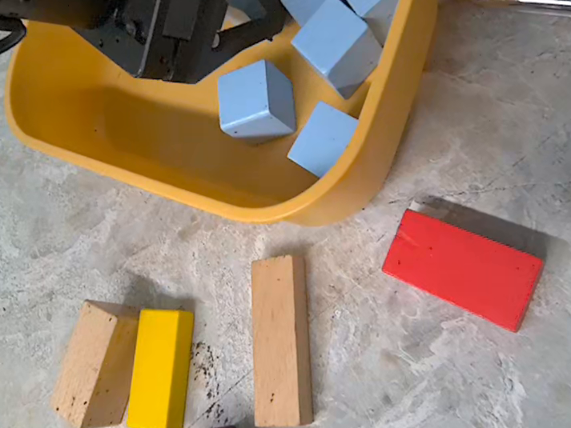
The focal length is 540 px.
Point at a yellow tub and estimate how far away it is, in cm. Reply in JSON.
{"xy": [139, 130], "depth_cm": 34.5}
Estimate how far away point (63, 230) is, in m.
0.362
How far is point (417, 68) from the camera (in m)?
0.247
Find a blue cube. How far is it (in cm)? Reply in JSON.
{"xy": [320, 144], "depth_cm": 25.0}
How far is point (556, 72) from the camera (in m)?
0.241
